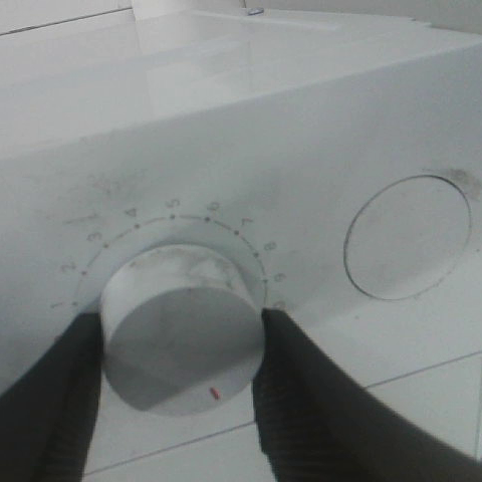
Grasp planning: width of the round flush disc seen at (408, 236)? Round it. 4 centimetres
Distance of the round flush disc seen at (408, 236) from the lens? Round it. 13 centimetres
